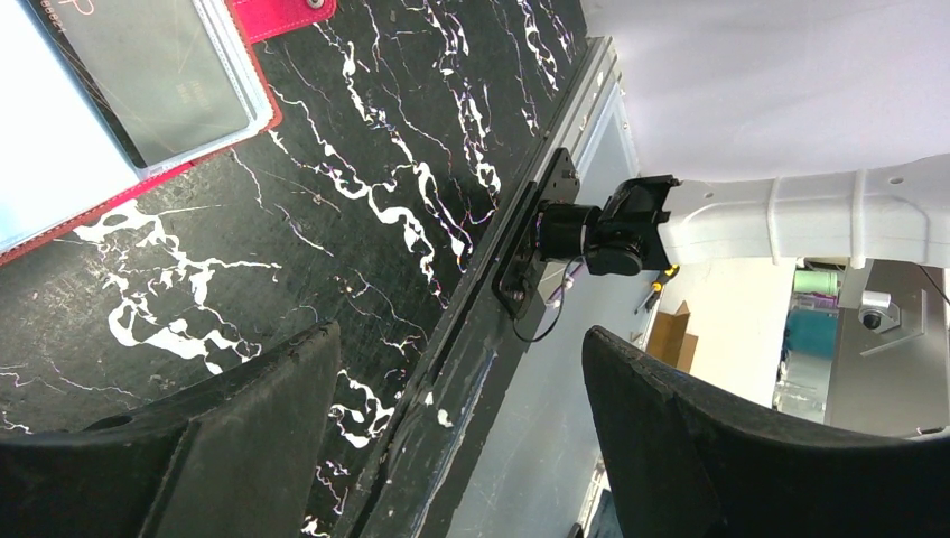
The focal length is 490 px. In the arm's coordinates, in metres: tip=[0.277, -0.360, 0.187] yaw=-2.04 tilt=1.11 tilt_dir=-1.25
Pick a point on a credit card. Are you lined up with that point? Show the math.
Credit card: at (140, 50)
Spot straight below the gripper: (190, 271)
Error right in the image ≈ -0.022 m
Error up in the image ≈ 0.098 m
Image right, in the arm's axes = (cos(yaw), sin(yaw)) = (cos(-2.04), sin(-2.04)) = (-0.452, -0.892)
Image up, in the arm's axes = (-sin(yaw), cos(yaw)) = (0.892, -0.452)
Move = error right × image right + error up × image up = -0.022 × (-0.452, -0.892) + 0.098 × (0.892, -0.452) = (0.097, -0.025) m
Target = tip + move = (0.277, -0.360) + (0.097, -0.025) = (0.374, -0.385) m
Length of the move = √(0.097² + (-0.025)²) = 0.100 m
Lined up (within 0.02 m)? 0.100 ≥ 0.02, so no
